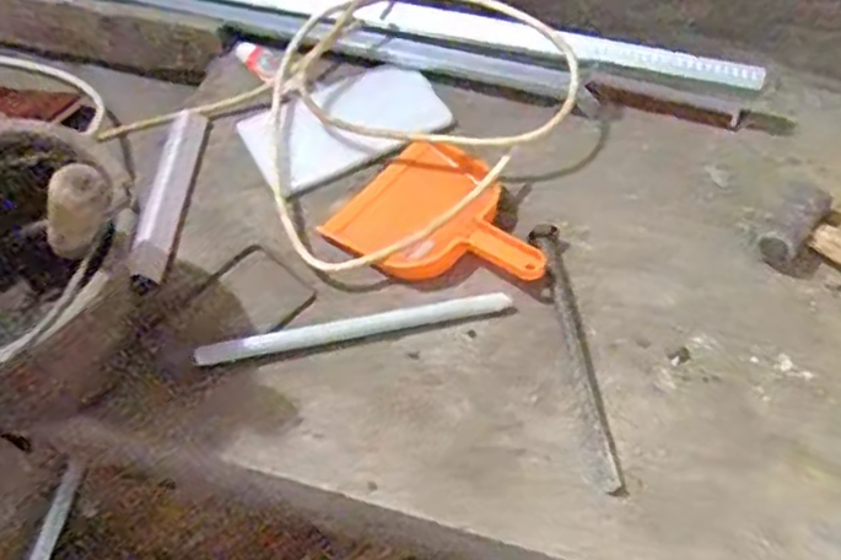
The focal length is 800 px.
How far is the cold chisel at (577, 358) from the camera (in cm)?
71.6
